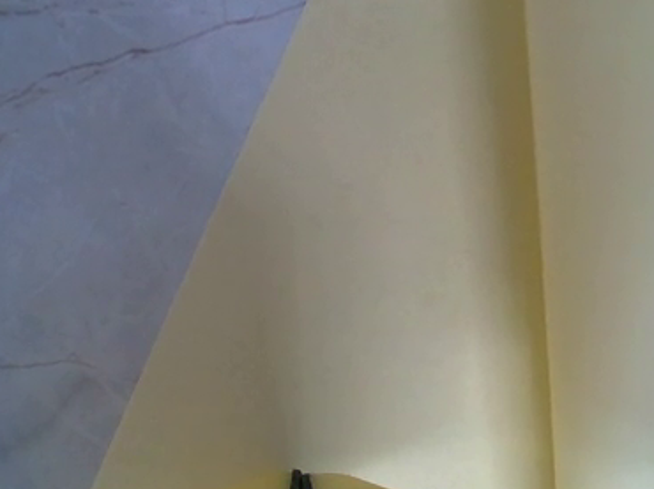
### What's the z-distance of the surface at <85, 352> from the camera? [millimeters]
78 millimeters.

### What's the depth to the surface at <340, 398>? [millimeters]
94 millimeters.

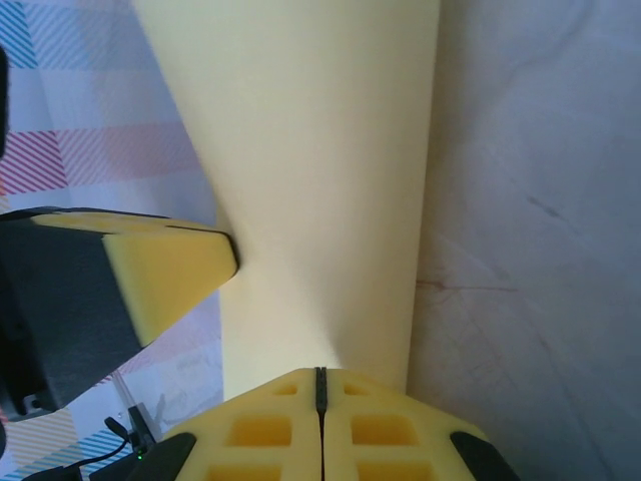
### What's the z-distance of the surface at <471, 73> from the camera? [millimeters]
58 millimeters.

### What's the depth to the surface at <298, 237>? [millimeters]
99 millimeters.

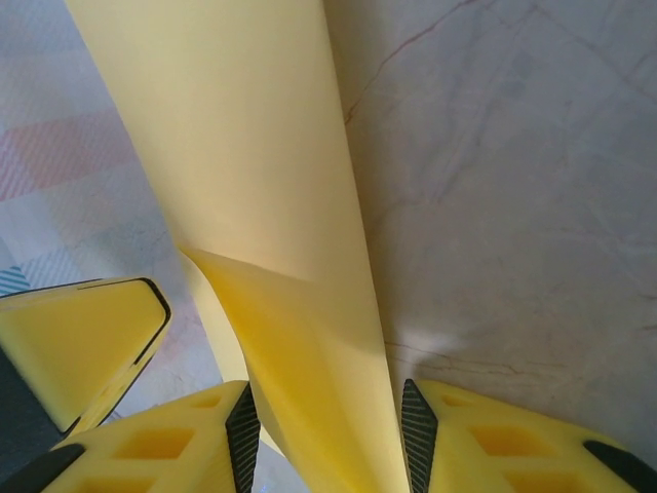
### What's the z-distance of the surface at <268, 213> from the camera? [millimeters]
97 millimeters.

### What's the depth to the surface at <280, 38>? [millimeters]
72 millimeters.

